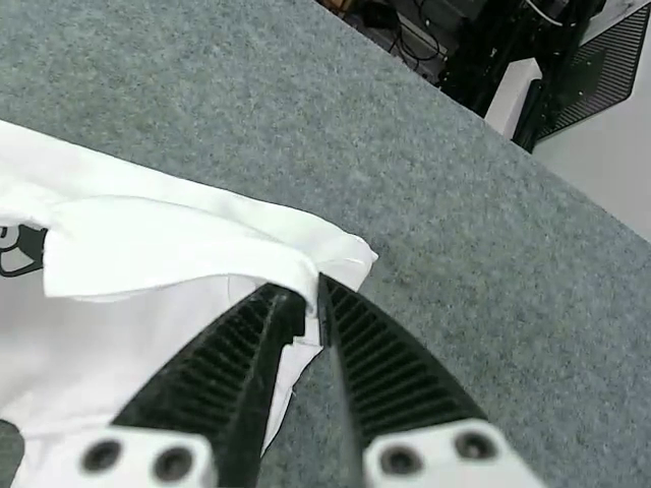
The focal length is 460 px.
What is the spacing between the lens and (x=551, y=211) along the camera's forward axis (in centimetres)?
40.4

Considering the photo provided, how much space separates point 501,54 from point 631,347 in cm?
104.8

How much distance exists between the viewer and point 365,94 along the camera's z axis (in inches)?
14.63

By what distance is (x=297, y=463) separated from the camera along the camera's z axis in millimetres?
302

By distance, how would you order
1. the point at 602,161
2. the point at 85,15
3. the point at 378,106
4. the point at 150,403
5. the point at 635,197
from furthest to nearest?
the point at 602,161
the point at 635,197
the point at 378,106
the point at 85,15
the point at 150,403

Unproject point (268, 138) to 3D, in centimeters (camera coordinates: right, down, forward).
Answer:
(-3.8, -7.2, 33.9)

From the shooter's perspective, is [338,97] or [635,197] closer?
[338,97]

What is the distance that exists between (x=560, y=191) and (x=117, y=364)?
0.379 meters

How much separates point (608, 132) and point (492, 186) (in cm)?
77.2

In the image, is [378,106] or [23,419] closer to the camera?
[23,419]

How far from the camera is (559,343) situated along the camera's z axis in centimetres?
38.2

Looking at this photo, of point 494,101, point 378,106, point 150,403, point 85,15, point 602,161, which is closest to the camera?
point 150,403

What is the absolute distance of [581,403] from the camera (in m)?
0.378

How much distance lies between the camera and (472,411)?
8.3 centimetres

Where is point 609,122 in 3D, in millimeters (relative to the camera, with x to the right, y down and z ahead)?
(623, -247, 995)

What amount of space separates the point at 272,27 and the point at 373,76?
0.291 feet

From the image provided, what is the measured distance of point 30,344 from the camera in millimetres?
273

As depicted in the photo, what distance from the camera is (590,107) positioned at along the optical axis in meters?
1.080

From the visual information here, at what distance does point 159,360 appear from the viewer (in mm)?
282

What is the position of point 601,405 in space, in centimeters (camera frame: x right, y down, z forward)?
(23.4, 13.9, 38.3)

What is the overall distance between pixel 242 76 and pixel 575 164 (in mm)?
921

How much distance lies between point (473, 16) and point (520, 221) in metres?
1.238

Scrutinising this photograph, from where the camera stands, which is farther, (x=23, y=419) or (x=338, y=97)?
(x=338, y=97)
